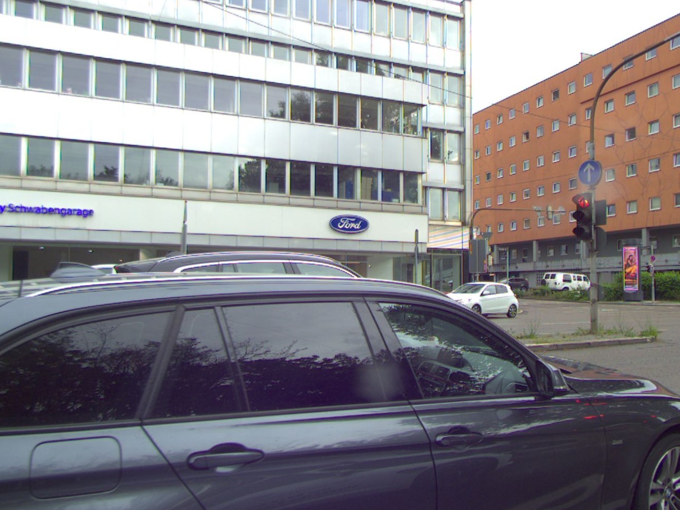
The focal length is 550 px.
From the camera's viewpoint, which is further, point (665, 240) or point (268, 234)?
point (665, 240)

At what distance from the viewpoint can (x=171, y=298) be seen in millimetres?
1884

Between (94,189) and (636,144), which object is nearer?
(94,189)

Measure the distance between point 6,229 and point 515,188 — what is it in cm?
6907

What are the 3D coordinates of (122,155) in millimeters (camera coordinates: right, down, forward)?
(-10159, -4474, 25471)

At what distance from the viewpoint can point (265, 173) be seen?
29617 mm

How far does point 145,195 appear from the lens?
23.6m

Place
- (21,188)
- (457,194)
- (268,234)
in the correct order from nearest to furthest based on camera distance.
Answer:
(21,188)
(268,234)
(457,194)

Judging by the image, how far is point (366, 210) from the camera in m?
27.7

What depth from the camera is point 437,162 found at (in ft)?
112

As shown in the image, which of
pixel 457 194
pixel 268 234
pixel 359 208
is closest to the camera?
pixel 268 234

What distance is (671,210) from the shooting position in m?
56.7

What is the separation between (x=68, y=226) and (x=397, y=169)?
15872mm

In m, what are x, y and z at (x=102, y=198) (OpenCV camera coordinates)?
(-10.02, -2.30, 22.97)

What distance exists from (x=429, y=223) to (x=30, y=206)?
20960 millimetres

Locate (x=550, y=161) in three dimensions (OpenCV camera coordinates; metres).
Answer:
(27.70, -11.75, 72.33)

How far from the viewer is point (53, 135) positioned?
22.6 m

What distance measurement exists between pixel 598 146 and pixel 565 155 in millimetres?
5034

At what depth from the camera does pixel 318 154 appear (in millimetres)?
26816

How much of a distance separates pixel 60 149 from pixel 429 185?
826 inches

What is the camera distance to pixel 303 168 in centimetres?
2835

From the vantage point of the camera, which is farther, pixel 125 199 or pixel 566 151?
pixel 566 151

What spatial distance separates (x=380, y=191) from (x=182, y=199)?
11.1m
